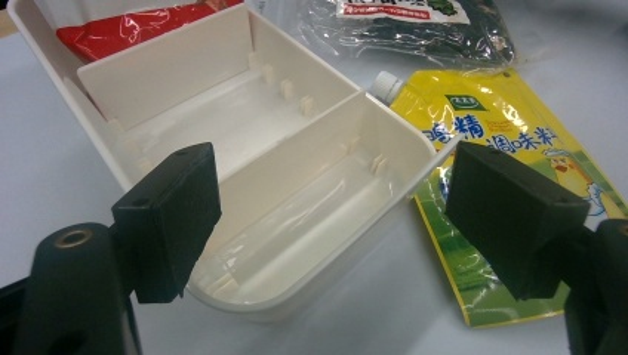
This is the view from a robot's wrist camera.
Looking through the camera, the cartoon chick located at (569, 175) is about 8.5 in away.
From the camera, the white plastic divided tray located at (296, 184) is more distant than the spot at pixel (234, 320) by 1.4 in.
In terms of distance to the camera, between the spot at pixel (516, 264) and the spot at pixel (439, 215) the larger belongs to the spot at pixel (439, 215).
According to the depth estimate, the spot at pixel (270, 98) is 10.6 in from the camera.
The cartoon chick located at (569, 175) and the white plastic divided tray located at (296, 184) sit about 7.3 in from each other.
